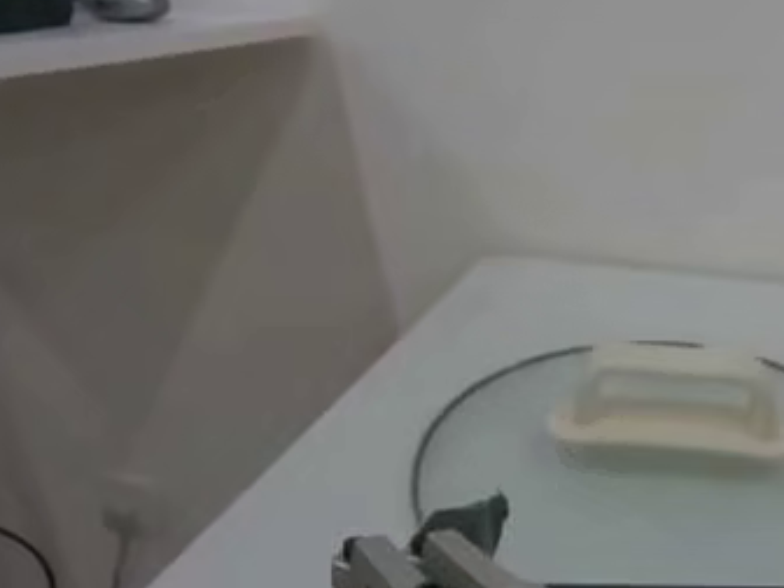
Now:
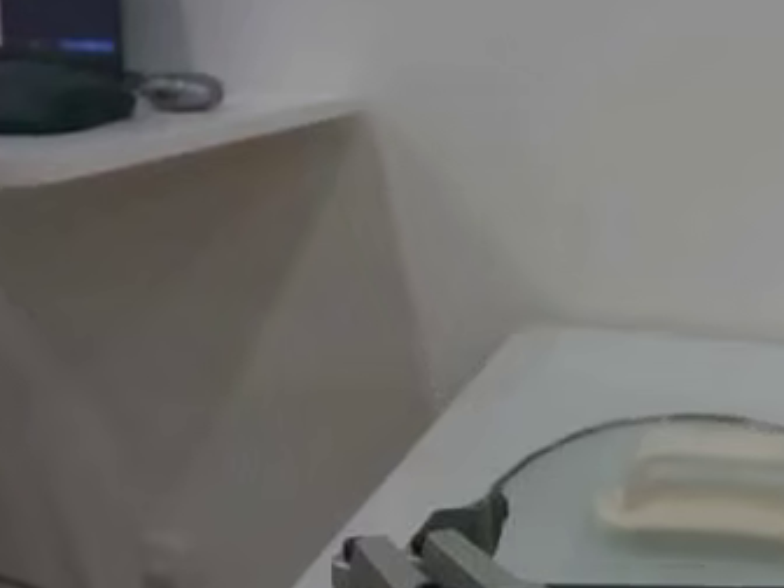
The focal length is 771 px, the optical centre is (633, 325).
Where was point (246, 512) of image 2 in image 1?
[208, 448]
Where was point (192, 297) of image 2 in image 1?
[147, 227]
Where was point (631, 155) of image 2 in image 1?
[596, 82]
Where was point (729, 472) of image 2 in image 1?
[681, 385]
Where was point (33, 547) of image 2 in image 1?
out of view
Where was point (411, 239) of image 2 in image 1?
[372, 167]
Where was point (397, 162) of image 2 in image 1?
[357, 86]
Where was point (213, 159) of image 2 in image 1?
[165, 82]
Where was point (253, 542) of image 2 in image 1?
[215, 479]
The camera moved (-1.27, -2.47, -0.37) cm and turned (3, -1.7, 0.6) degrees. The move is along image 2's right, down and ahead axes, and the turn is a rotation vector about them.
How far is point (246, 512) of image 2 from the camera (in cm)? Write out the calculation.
In image 1: (208, 448)
Lens distortion: small
With the camera's turn undone = (208, 448) rotated by (-3, 1.7, -0.6) degrees = (235, 492)
Shift in y = 492 - 512 = -20 px
Pixels from centre = 492 - 325 = 167 px
Depth = (focal length · move down - pixels from centre · move ahead) / shift = (771 · (-2.47) - 167 · (-0.37)) / (-20) = (-1904.37 - (-61.79)) / (-20) = -1842.58 / (-20) = 92.1 cm
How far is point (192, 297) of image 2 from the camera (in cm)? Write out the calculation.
In image 1: (147, 227)
Lens distortion: small
With the camera's turn undone = (147, 227) rotated by (-3, 1.7, -0.6) degrees = (180, 274)
Shift in y = 274 - 297 = -23 px
Pixels from centre = 274 - 325 = -51 px
Depth = (focal length · move down - pixels from centre · move ahead) / shift = (771 · (-2.47) - (-51) · (-0.37)) / (-23) = (-1904.37 - 18.87) / (-23) = -1923.24 / (-23) = 83.6 cm
